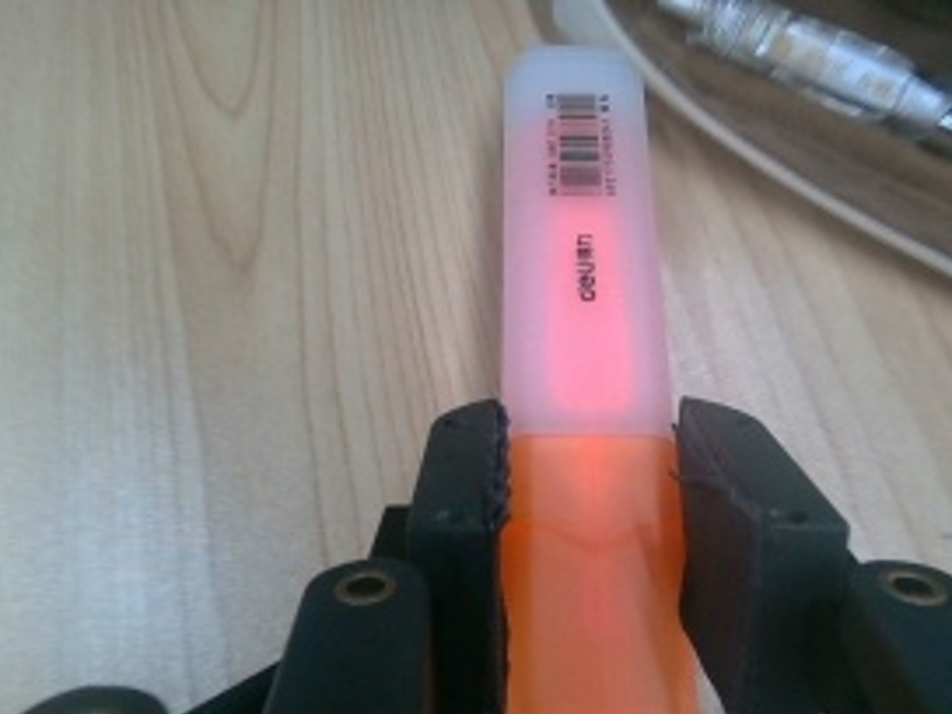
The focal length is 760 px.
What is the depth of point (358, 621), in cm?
6.2
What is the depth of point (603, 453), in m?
0.09
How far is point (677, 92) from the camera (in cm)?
14.0
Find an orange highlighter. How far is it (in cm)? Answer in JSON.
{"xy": [593, 537], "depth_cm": 8.3}
